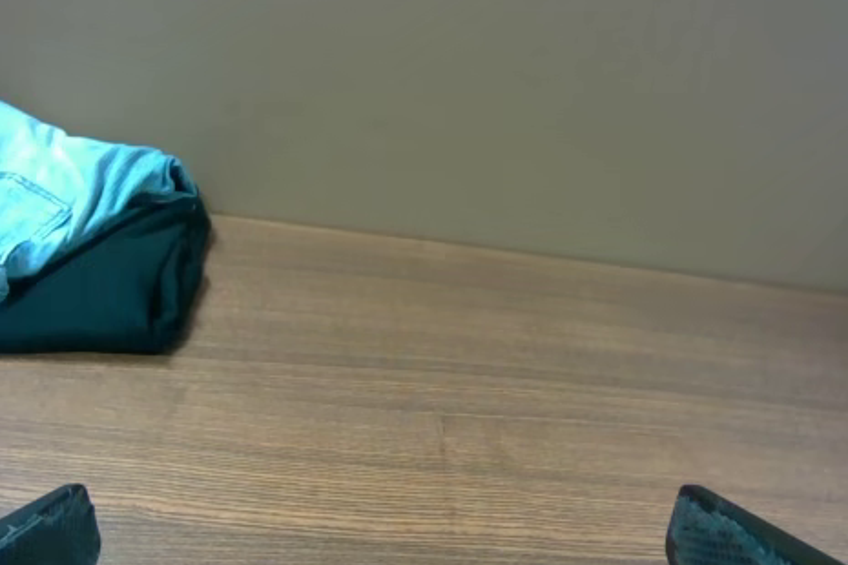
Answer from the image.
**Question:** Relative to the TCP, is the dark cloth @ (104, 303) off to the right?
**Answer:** no

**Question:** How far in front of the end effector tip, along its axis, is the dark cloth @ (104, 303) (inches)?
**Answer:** 10.7 in

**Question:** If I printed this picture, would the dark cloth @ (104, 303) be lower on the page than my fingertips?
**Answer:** no

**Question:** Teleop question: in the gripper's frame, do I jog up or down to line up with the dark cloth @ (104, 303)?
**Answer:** down

